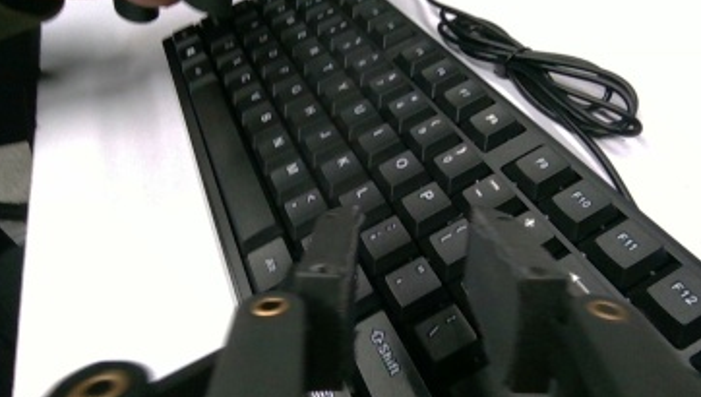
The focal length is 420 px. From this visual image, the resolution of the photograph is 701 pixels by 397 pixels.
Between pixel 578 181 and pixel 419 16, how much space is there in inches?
6.37

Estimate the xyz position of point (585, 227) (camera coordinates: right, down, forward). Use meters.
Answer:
(0.073, 0.009, 0.127)

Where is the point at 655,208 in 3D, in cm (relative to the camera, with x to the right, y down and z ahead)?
(10.9, 0.3, 14.4)

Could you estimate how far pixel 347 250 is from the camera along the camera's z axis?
7.8 cm

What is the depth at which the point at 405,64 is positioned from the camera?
7.77 inches

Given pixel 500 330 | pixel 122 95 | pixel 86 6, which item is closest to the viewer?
pixel 500 330

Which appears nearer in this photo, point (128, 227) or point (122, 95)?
point (128, 227)

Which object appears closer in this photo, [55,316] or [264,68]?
[55,316]

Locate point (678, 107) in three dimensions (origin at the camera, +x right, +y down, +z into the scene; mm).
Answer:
(139, -39, 171)

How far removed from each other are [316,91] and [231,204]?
71 mm

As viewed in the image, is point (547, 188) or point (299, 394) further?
point (547, 188)

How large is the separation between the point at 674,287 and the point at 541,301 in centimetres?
7.1

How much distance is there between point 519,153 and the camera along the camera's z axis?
15.2 centimetres

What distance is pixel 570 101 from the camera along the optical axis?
0.552 feet

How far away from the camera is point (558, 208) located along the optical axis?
0.132 metres

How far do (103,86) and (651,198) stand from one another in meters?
0.313

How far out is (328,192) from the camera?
16.5 centimetres

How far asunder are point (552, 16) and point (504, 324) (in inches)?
8.53

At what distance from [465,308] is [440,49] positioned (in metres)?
0.129

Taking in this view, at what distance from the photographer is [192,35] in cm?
26.5

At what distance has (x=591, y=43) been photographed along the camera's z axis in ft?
0.682

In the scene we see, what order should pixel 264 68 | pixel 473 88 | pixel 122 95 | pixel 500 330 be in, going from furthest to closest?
pixel 122 95
pixel 264 68
pixel 473 88
pixel 500 330

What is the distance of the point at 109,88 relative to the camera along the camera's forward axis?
282mm
